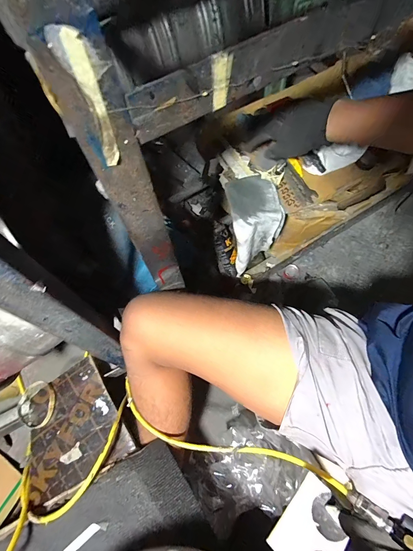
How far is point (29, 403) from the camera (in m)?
0.59
